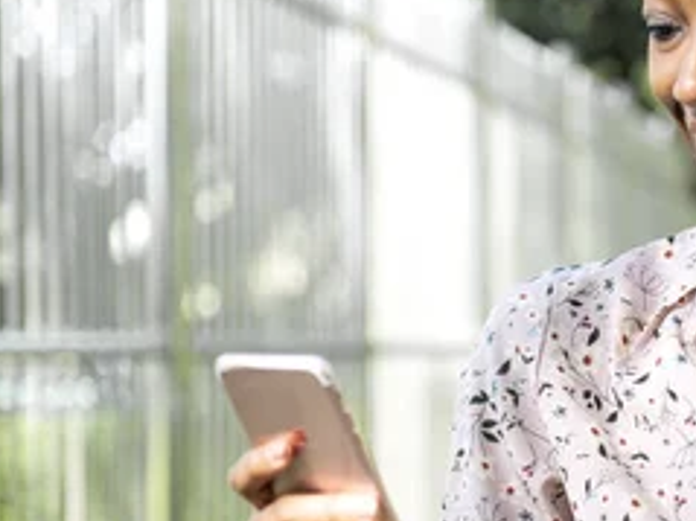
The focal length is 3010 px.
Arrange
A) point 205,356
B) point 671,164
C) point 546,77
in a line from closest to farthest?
1. point 205,356
2. point 546,77
3. point 671,164

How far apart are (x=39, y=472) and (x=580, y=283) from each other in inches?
161

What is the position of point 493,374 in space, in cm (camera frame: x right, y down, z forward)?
(12, 10, 258)

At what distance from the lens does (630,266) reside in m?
2.65

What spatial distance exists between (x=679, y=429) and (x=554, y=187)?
12.7 meters

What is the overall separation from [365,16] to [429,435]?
205cm

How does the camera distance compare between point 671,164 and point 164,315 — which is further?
point 671,164

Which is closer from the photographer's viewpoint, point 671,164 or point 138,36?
point 138,36

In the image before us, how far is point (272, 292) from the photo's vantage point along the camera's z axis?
901 cm

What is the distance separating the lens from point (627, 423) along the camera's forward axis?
2.54 metres

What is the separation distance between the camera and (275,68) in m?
9.05

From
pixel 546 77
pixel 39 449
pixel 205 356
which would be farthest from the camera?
pixel 546 77

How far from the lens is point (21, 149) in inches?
257

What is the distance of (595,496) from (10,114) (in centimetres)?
403

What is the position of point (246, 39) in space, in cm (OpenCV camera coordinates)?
(-29, -63, 860)

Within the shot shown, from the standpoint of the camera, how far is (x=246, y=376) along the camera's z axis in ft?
6.97

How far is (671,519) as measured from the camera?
8.13 feet

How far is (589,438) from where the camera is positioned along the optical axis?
8.27 feet

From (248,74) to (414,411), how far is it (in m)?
3.01

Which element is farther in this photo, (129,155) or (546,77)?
(546,77)

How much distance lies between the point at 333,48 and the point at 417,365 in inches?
76.3

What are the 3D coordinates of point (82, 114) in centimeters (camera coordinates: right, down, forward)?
(-61, -33, 700)

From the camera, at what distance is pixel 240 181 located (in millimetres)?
8599
